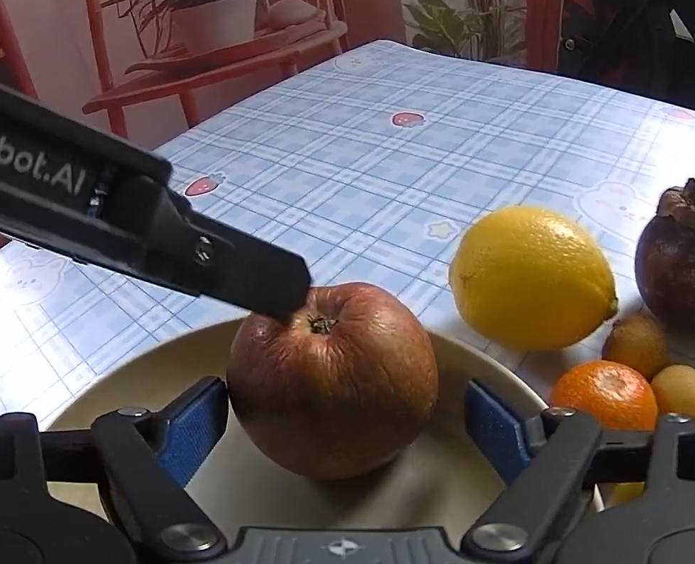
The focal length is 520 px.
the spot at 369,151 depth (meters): 0.34
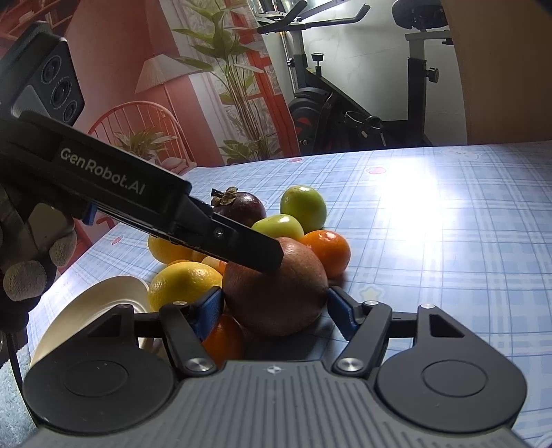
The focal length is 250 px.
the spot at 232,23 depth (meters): 0.83
